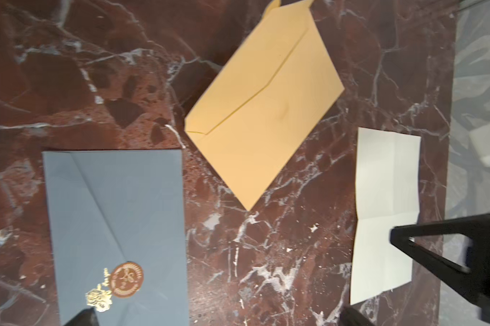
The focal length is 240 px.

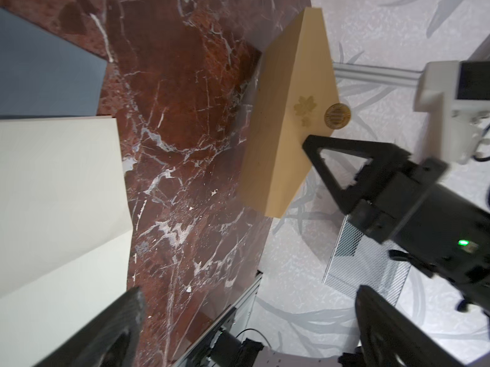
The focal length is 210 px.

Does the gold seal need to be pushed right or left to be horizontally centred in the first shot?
right
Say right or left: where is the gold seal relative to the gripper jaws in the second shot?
right
